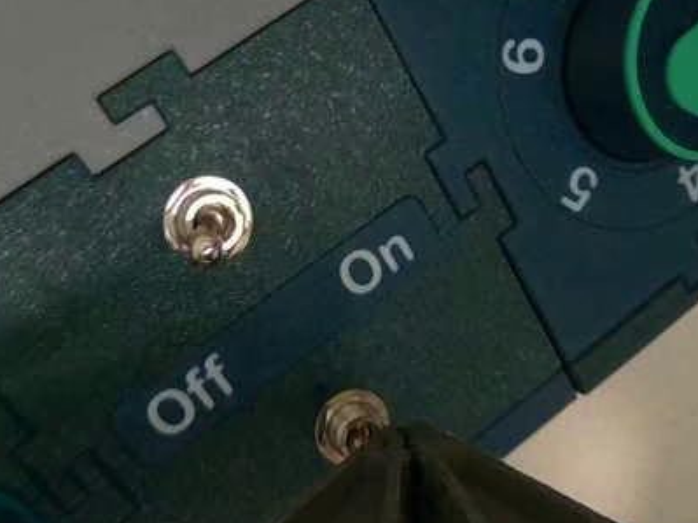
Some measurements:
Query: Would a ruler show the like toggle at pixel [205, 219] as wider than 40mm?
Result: nope
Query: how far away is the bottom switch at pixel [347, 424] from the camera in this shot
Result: About 163mm from the camera.
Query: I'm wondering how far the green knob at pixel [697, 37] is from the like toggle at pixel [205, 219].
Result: Looks like 103mm.
